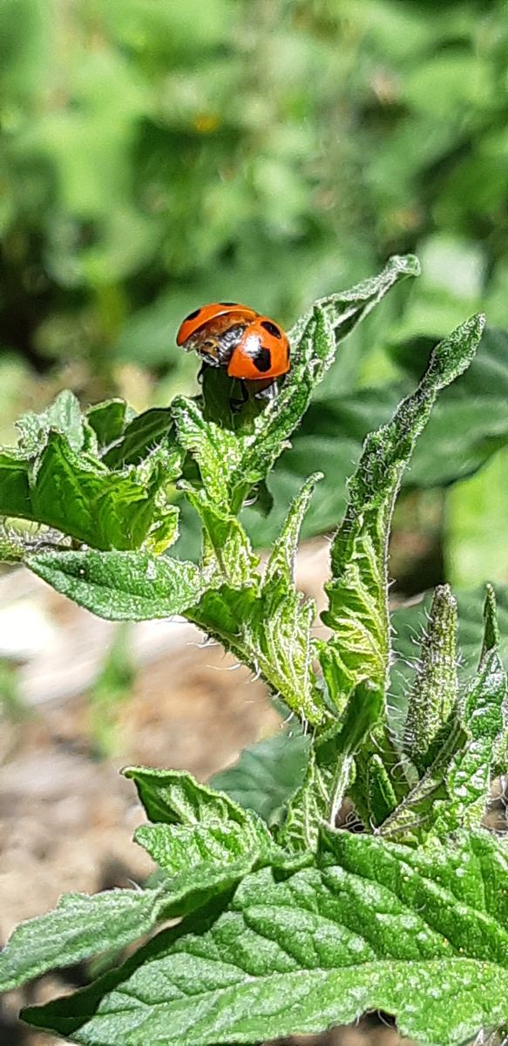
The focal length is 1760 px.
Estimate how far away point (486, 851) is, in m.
0.124
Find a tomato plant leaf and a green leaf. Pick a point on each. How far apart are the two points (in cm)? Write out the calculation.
Tomato plant leaf: at (122, 582), depth ≈ 11.9 cm
Green leaf: at (373, 527), depth ≈ 12.8 cm
Gap across the image ≈ 1.8 cm
Depth gap = 12.8 - 11.9 = 0.9 cm
Straight-line distance = √(gap across the image² + depth gap²) = √(1.8² + 0.9²) = 2.0 cm
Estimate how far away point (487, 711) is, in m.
0.125
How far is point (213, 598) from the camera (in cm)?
12.7
